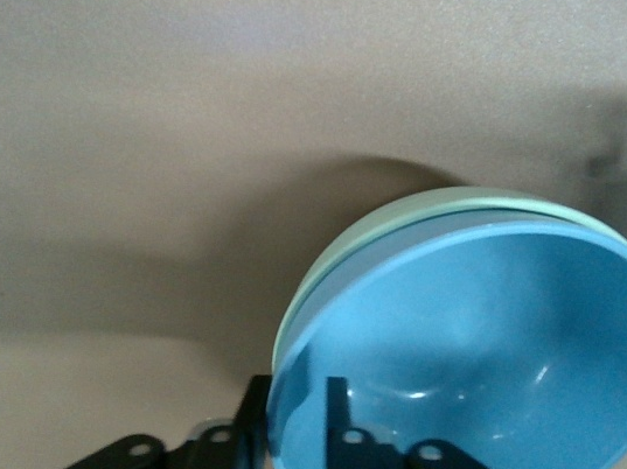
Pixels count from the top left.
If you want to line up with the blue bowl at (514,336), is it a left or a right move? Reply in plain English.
Relative to the gripper, the blue bowl at (514,336) is on the right.
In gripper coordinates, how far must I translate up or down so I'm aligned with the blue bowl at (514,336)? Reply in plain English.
The gripper's vertical error to the blue bowl at (514,336), expressed in its own frame, is 23 millimetres up.
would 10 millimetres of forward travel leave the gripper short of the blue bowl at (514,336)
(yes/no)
yes
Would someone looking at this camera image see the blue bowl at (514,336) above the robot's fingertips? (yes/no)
Yes.
